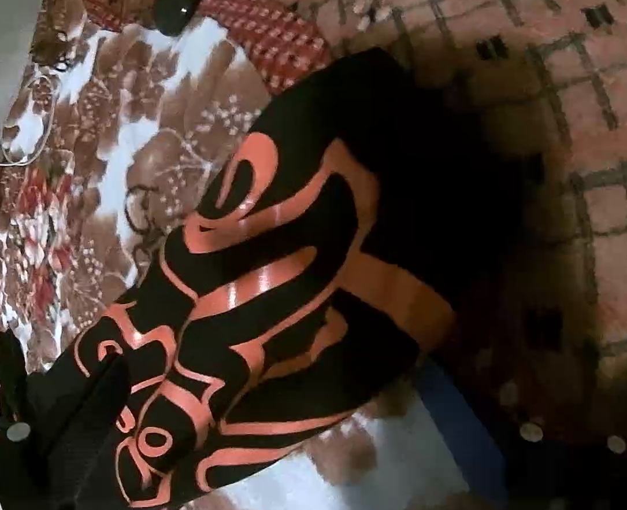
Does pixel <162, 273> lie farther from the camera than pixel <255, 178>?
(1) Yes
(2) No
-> 1
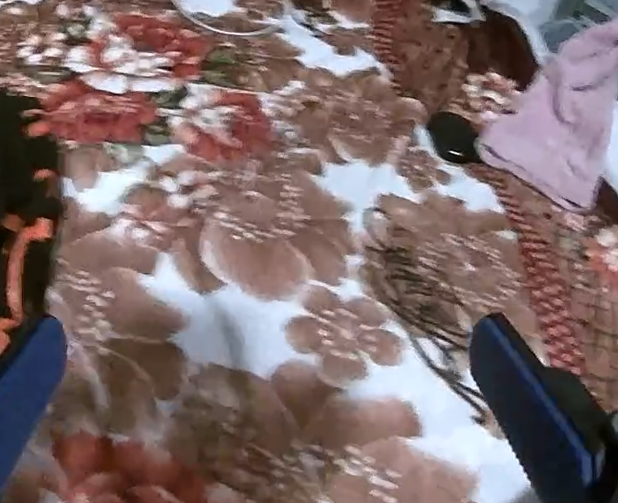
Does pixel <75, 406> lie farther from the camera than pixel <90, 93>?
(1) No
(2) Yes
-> 1
